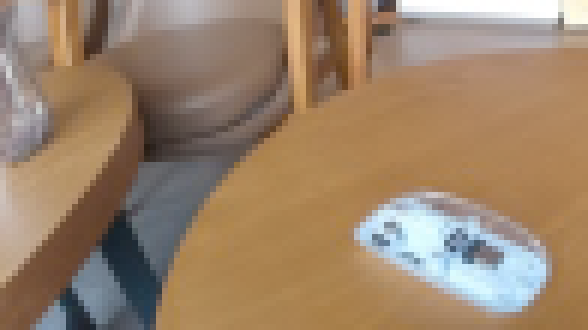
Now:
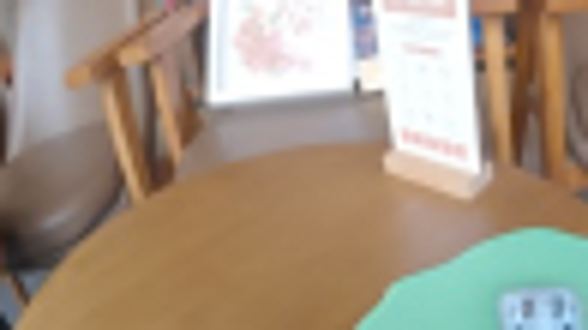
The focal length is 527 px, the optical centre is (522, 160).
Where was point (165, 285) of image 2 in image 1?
[483, 149]
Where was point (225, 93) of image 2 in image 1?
[415, 2]
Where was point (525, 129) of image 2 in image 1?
out of view
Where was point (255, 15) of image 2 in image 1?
out of view
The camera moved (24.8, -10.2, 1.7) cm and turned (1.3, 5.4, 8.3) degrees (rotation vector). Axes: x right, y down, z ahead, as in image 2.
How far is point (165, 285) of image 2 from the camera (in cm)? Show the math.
Match in image 1: (483, 149)
Lens distortion: too large to triangulate
Depth ≈ 37.4 cm
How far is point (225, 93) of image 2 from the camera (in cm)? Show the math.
Match in image 1: (415, 2)
Lens distortion: too large to triangulate
Depth ≈ 88.5 cm
